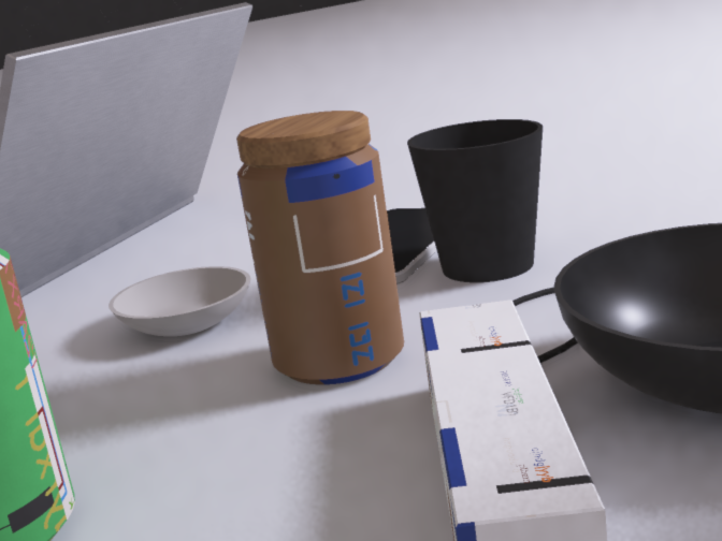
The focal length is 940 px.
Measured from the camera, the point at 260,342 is 559mm away.
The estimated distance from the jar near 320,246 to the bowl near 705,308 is 201mm.
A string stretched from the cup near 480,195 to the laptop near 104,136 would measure 308mm.
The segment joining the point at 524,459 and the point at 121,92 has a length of 498mm.
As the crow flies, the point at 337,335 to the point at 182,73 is 392mm.
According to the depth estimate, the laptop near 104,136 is 715mm from the camera.
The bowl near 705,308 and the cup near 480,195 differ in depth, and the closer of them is the bowl.
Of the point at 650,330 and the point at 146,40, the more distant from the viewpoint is the point at 146,40.
